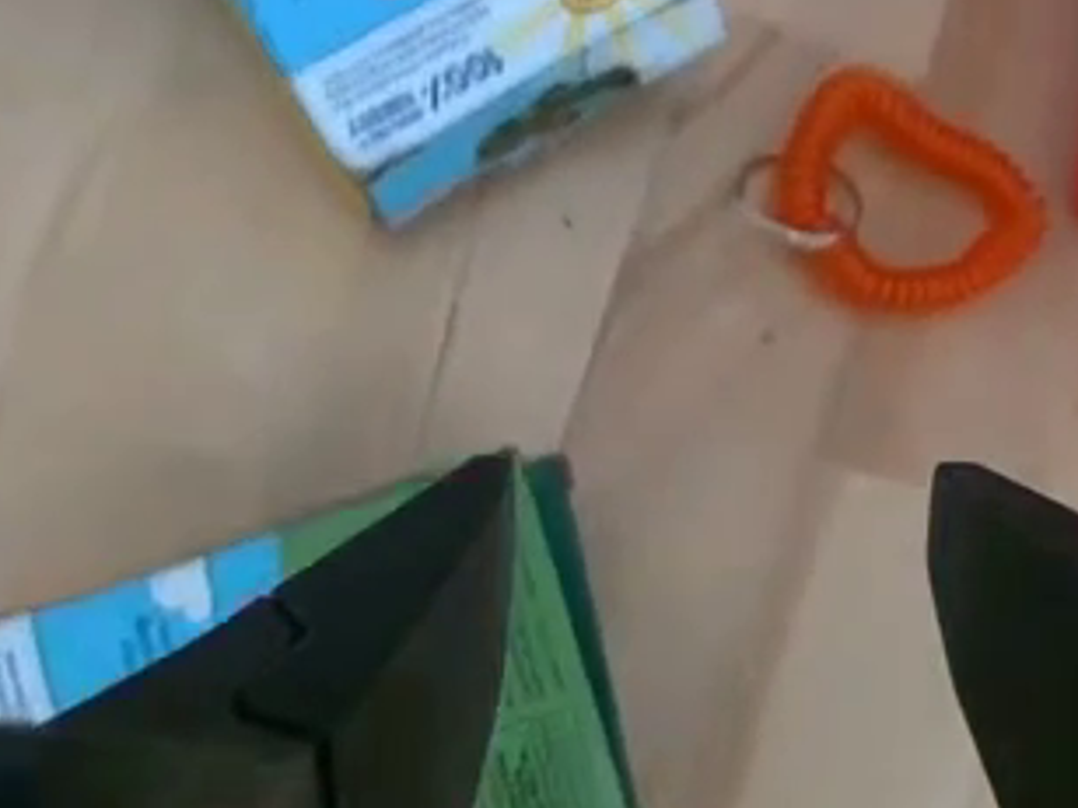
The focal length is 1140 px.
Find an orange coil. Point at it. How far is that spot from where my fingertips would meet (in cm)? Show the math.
Where the fingertips would meet: at (744, 502), depth ≈ 10.9 cm
Orange coil: at (862, 103), depth ≈ 22.0 cm
Forward = object depth - fingertip depth = 22.0 - 10.9 = 11.1 cm
Right of the fingertips ≈ 3.4 cm
Down from the fingertips ≈ -5.8 cm
Total distance = √(forward² + right² + down²) = √(11.1² + 3.4² + (-5.8)²) = 13.0 cm
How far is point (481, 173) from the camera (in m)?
0.200
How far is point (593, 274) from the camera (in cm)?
21.5
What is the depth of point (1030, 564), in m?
0.085
